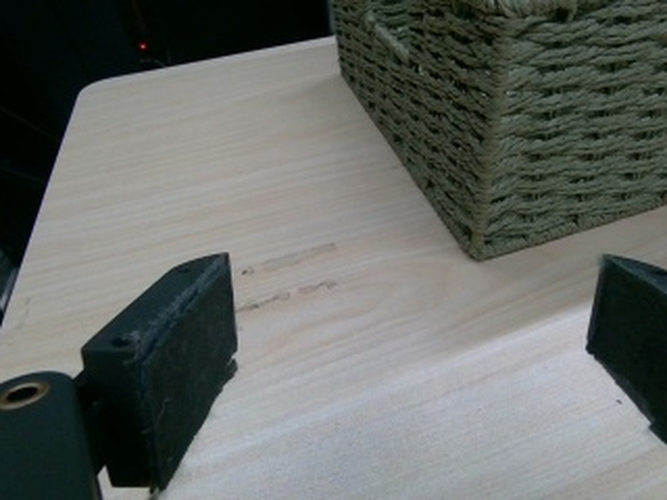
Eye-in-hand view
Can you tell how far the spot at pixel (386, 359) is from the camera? Relative to the camera, the spot at pixel (386, 359) sits at a depth of 19.4 centimetres.
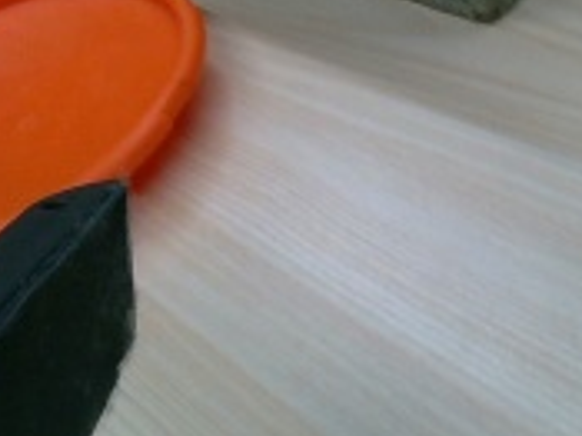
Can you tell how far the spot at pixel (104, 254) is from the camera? Relative to the camera, the spot at pixel (104, 254) sits at a depth of 8.7 centimetres.
